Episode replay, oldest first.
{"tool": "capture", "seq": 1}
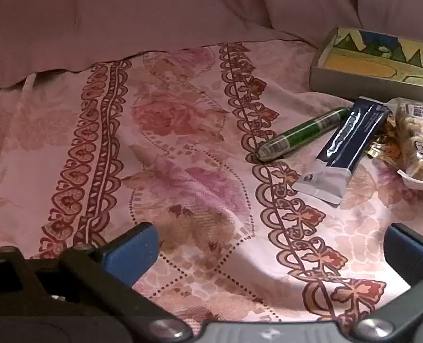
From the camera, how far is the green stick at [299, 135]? 338 mm
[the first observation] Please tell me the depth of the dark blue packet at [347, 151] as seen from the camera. 316 mm
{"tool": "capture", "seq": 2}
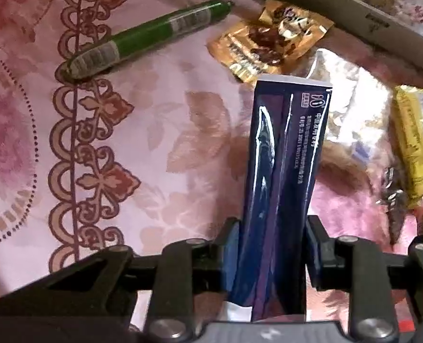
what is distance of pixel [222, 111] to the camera 227 mm
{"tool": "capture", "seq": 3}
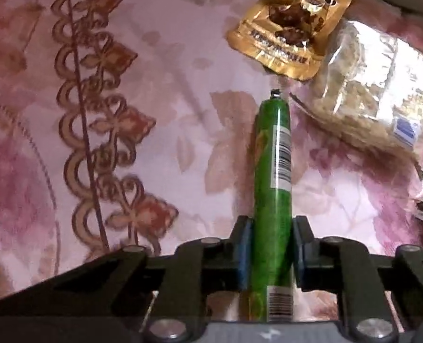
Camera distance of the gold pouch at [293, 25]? 217 mm
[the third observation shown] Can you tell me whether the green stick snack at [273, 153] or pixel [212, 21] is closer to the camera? the green stick snack at [273, 153]
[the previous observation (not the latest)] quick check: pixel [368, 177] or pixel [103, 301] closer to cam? pixel [103, 301]
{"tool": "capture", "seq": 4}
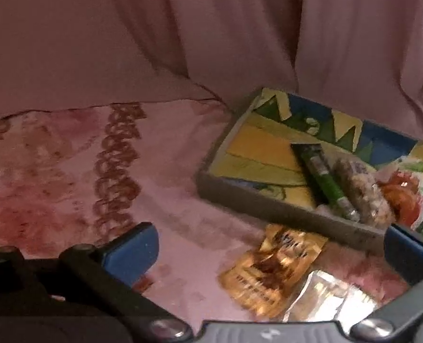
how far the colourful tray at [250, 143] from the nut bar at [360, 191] 163 mm
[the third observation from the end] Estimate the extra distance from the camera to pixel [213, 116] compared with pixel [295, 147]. 67 mm
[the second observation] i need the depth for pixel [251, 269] 130 mm
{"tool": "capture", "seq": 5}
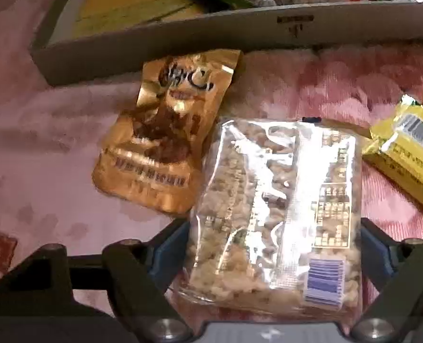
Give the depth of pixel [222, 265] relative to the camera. 130 mm
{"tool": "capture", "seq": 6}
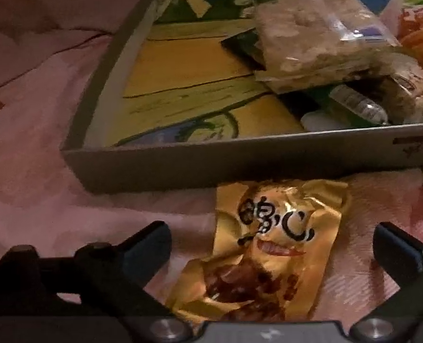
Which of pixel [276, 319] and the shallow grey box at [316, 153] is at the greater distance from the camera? the shallow grey box at [316, 153]
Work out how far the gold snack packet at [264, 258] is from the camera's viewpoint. 144 mm
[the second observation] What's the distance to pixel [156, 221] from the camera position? 183 mm
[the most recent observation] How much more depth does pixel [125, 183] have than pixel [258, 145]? 27 mm
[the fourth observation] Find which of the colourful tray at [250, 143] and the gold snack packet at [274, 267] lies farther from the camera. the colourful tray
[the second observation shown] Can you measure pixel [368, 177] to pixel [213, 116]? 108 mm
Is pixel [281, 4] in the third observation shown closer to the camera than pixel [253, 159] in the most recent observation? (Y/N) N
